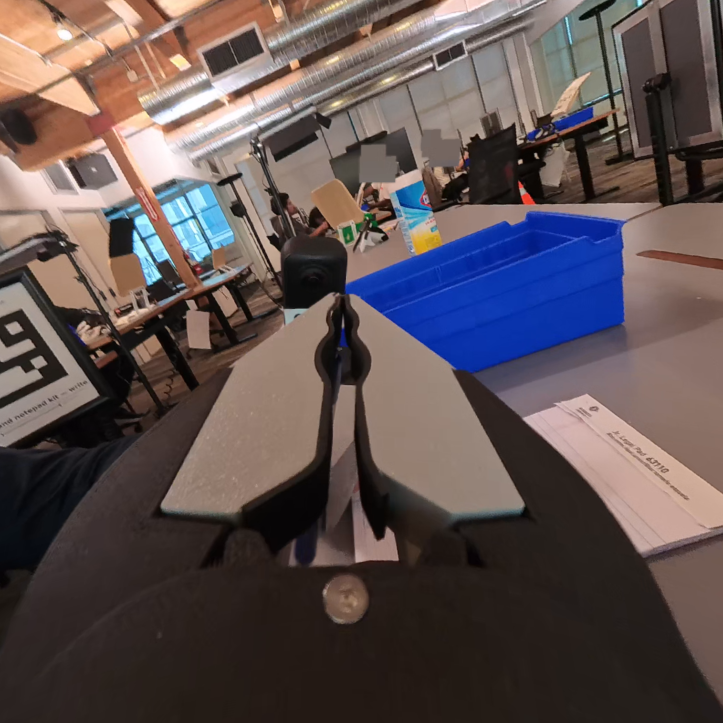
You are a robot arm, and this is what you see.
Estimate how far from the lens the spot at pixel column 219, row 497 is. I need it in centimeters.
That's 7 cm.
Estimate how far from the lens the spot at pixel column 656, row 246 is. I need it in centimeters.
That's 52 cm.
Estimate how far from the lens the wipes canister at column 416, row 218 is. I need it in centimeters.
That's 90 cm.
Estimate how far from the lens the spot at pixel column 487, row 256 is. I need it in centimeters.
That's 55 cm.
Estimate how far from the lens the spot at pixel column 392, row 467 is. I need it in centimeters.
That's 7 cm.
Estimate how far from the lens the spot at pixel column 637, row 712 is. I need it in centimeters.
That's 5 cm.
